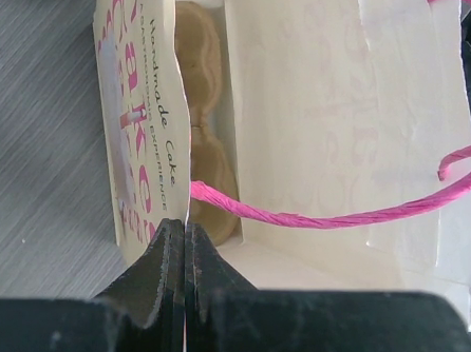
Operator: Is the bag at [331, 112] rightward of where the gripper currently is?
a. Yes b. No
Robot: a.
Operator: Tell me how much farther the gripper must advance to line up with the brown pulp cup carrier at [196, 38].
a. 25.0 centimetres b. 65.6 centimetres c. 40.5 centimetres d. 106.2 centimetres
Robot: a.
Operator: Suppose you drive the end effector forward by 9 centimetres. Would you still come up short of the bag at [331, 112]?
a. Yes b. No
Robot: a.
